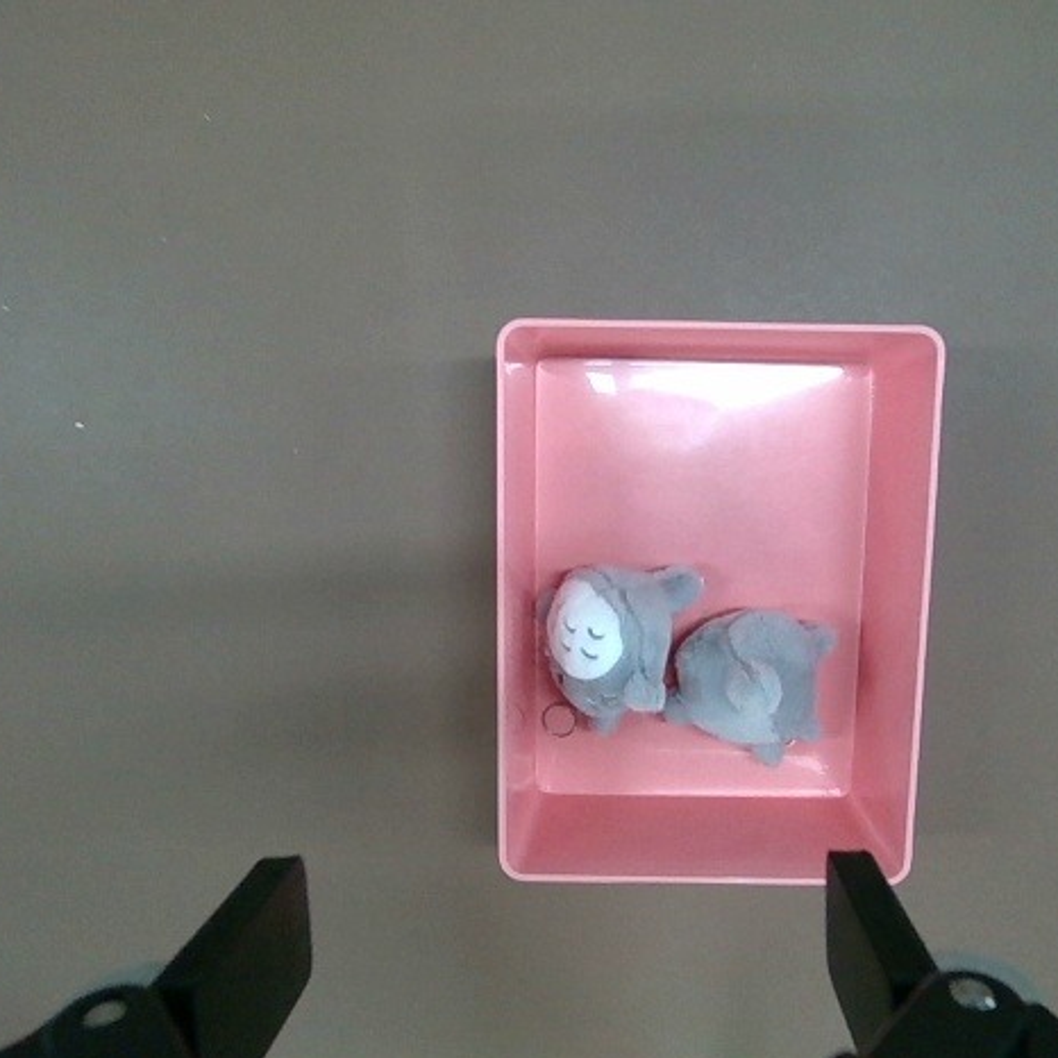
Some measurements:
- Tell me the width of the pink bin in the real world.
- 9.6in
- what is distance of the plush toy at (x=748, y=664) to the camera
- 20.4in
